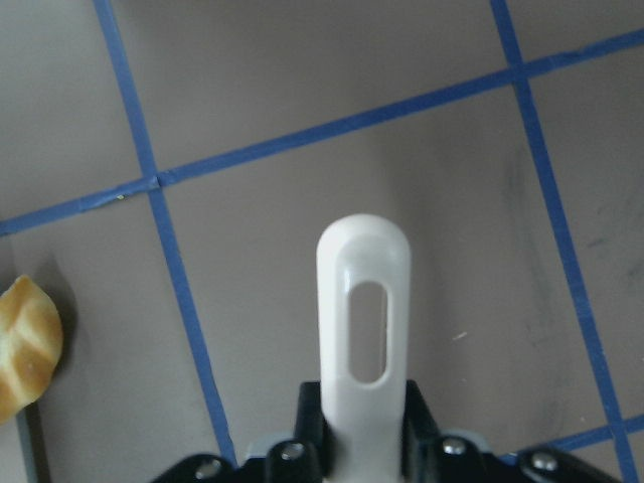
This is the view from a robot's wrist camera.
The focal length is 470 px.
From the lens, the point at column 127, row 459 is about 306mm away.
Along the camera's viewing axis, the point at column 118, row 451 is 306mm out.
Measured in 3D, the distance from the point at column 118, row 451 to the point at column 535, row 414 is 272mm.
